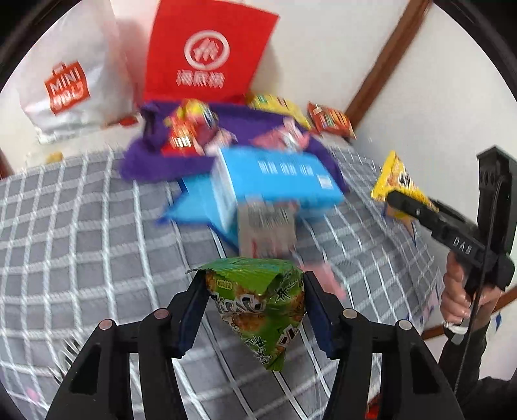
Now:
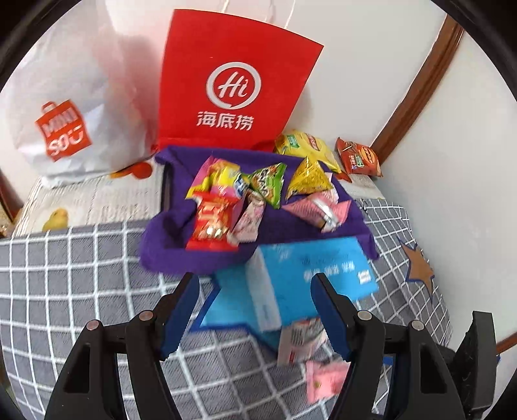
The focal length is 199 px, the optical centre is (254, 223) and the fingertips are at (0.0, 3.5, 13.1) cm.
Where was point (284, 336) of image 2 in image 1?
[242, 218]
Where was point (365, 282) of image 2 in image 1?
[327, 189]
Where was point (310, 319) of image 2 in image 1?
[266, 201]
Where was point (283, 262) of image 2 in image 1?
[241, 157]
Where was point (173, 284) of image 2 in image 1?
[146, 192]
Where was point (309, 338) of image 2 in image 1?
[270, 227]
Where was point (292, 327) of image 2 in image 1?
[248, 204]
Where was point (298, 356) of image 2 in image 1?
[260, 248]
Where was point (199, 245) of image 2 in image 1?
[171, 150]
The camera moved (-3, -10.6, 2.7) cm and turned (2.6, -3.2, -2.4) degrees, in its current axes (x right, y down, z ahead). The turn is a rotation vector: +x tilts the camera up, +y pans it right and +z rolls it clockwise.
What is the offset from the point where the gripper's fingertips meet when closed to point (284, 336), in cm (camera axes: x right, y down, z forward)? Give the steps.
Same point in image 1: (242, 218)
Lens distortion: too large to triangulate
Depth ≈ 17.0 cm
Right of the camera ≈ 2.9 cm
Down from the camera ≈ 11.0 cm
Offset = (right, down, depth) − fingertips = (2.9, 11.0, 17.0) − (0.0, 3.5, 13.1) = (2.9, 7.5, 3.9) cm
Between the fingers? no
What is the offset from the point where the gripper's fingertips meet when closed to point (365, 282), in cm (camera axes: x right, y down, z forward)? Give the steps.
Same point in image 1: (327, 189)
Lens distortion: too large to triangulate
Depth ≈ 21.5 cm
Right of the camera ≈ 14.0 cm
Down from the camera ≈ 7.4 cm
Offset = (right, down, depth) − fingertips = (14.0, 7.4, 21.5) − (0.0, 3.5, 13.1) = (14.0, 3.9, 8.4) cm
Between the fingers? no
